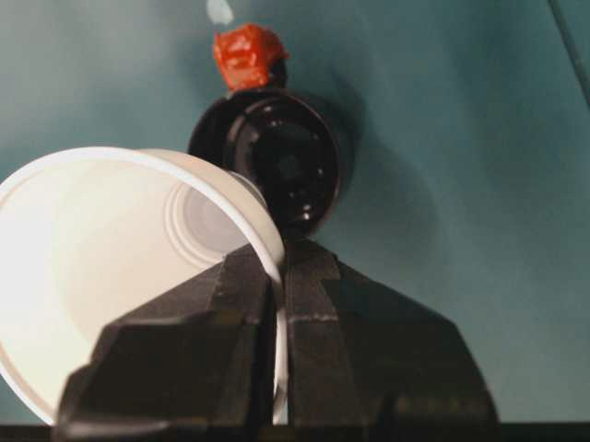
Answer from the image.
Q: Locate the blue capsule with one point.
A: There isn't a blue capsule in this view.
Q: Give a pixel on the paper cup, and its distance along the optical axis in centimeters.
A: (119, 277), 15.5cm
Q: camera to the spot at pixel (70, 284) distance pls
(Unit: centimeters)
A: Close to 14.7cm.
